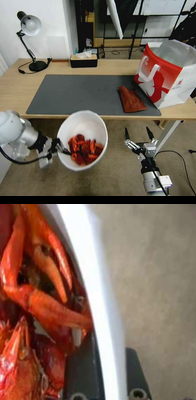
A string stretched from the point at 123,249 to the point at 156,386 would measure 45.7 cm.
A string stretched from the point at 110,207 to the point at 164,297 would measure 38.4 cm.
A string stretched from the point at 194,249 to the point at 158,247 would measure 13.0 cm.
